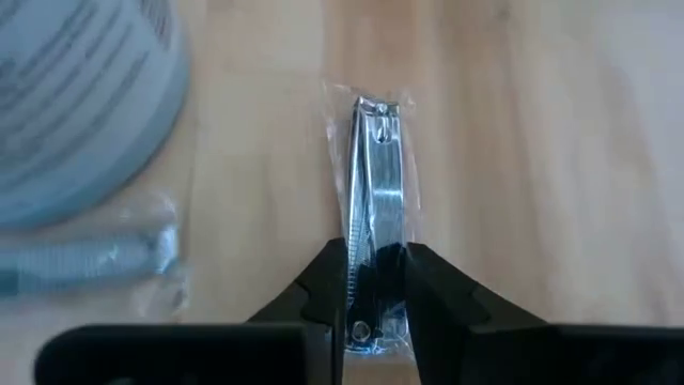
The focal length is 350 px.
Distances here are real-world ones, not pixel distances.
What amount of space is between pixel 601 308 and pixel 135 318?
0.495 ft

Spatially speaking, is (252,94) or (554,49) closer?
(252,94)

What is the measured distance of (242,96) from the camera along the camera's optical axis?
0.398 feet

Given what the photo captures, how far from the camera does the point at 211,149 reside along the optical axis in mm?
115

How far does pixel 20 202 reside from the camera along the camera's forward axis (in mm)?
85

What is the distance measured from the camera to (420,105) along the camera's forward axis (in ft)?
0.423

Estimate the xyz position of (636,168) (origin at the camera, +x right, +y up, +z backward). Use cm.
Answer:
(11.5, 1.0, -13.3)

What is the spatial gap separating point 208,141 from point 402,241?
72 mm

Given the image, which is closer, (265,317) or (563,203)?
(265,317)

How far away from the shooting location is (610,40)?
14.7 centimetres

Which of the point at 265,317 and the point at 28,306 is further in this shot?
the point at 28,306

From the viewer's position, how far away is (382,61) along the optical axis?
0.431ft

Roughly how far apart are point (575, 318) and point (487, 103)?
82 millimetres

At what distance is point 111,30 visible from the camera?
0.239 feet

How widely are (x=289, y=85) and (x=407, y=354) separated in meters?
0.098

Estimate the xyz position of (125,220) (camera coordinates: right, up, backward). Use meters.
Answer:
(-0.067, -0.008, -0.106)

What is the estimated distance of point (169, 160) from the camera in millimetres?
113
